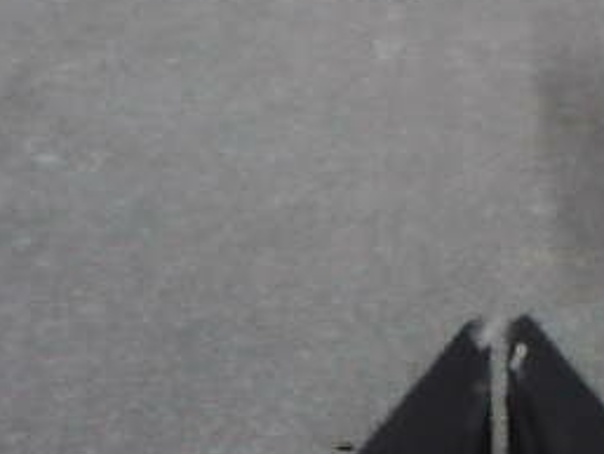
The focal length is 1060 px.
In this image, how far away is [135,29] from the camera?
1.457 ft

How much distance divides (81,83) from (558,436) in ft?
1.13

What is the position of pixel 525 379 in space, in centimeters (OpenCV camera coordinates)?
(2.2, 1.5, 10.5)

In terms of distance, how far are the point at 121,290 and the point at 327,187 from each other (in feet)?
0.23

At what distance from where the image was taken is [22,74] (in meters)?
0.42

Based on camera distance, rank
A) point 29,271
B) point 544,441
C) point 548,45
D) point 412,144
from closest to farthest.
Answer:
point 544,441 → point 29,271 → point 412,144 → point 548,45

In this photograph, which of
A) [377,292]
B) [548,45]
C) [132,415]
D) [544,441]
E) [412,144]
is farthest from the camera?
[548,45]

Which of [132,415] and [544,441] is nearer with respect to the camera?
[544,441]

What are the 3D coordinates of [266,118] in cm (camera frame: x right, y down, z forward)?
(-1.3, -3.8, 38.3)

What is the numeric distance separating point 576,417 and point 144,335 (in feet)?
0.72

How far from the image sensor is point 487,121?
0.37 metres

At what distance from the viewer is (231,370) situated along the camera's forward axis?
0.954 ft

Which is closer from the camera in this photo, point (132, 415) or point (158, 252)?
point (132, 415)

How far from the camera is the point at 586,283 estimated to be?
29.9 centimetres

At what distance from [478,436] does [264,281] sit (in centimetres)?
21.7

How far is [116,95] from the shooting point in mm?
405

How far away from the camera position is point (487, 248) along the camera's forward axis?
0.32 metres

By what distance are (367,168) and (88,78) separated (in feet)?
0.41

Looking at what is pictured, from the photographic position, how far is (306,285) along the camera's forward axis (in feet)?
1.03

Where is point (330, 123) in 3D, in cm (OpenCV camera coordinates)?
(0.9, -3.6, 37.7)

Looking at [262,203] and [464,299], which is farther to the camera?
[262,203]

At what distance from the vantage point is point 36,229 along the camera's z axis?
34.8 cm

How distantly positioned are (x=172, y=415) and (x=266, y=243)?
0.07 m
